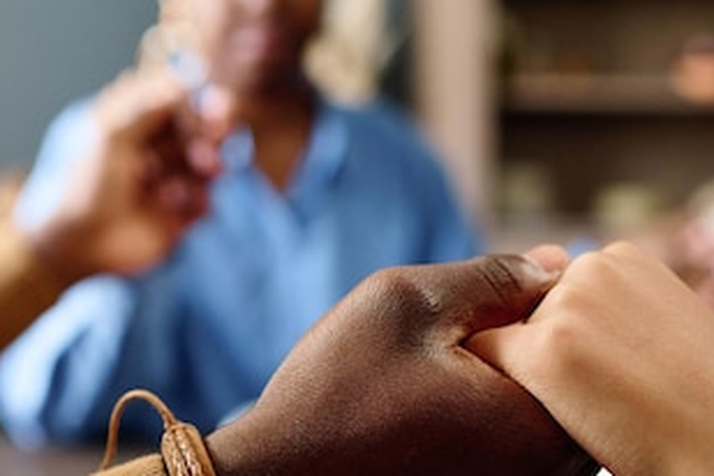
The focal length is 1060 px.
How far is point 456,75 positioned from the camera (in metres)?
2.92

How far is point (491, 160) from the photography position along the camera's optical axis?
299cm

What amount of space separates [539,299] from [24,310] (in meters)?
0.57

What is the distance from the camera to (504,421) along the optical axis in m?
0.43

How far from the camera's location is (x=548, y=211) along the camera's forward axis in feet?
10.9

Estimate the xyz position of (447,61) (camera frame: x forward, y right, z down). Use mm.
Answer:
(2933, 245, -486)

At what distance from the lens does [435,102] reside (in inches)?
117

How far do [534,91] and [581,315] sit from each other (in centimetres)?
278

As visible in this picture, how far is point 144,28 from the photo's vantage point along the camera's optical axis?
2831 mm

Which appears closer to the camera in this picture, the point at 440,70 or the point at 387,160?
the point at 387,160

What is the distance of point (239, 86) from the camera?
1.57 metres

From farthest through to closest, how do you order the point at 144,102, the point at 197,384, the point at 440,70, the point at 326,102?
the point at 440,70 → the point at 326,102 → the point at 197,384 → the point at 144,102

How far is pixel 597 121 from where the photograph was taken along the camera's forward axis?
3444 mm

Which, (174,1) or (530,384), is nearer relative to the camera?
(530,384)

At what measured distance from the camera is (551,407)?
428mm

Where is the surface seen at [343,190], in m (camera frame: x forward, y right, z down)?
(1.63, -0.02, -0.07)

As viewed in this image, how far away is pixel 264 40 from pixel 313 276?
1.13ft

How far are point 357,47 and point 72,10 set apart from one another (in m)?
0.77

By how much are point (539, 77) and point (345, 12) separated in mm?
720

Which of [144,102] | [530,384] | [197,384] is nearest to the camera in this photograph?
[530,384]

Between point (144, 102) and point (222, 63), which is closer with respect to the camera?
point (144, 102)

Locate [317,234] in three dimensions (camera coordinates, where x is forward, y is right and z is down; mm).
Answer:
(1582, -59, -5)

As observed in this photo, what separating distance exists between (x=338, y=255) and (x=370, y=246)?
0.07 metres
